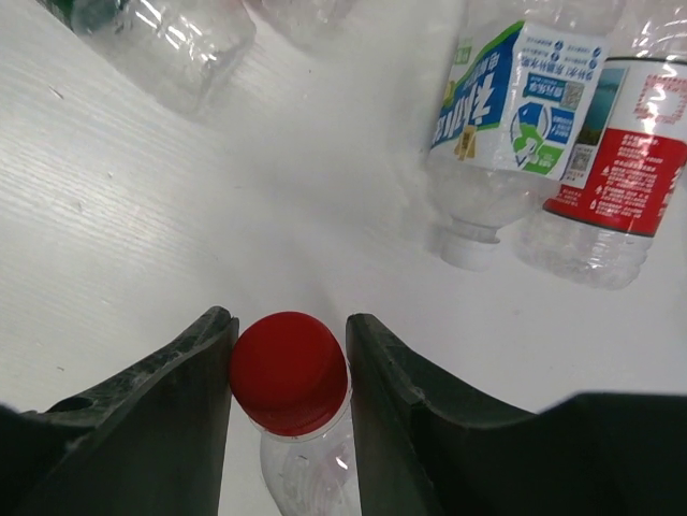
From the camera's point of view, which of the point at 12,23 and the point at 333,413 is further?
the point at 12,23

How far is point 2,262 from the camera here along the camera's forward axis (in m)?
0.253

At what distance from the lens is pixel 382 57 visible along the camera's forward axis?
10.64 inches

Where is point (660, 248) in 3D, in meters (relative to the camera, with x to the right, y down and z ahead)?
(0.236, -0.007, 0.368)

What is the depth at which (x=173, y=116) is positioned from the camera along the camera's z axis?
25.1cm

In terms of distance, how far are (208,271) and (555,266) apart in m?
0.225

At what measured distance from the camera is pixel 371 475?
94 mm

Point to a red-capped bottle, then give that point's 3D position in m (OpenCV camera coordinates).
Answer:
(288, 376), at (-0.014, 0.030, 0.118)

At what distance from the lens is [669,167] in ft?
0.877

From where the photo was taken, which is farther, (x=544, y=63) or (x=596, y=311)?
(x=596, y=311)

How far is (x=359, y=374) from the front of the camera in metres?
0.106

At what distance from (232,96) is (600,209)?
219mm

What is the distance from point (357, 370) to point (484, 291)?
252 mm

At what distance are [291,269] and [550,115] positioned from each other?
0.168 metres

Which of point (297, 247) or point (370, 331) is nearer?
point (370, 331)

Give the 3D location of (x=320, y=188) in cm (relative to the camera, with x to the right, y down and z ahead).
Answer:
(-1.5, -4.3, 28.7)

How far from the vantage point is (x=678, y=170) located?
273 mm

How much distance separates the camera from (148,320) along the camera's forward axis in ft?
0.941
